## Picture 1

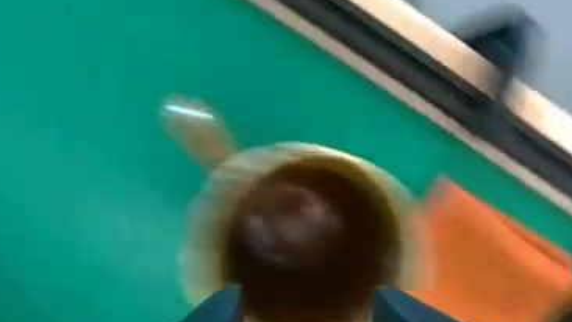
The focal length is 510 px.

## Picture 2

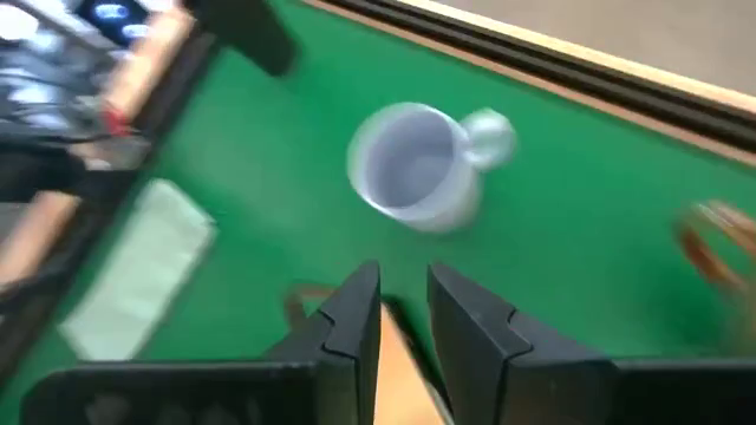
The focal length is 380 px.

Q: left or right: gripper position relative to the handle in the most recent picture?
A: left
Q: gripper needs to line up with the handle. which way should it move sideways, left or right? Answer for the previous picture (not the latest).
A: left
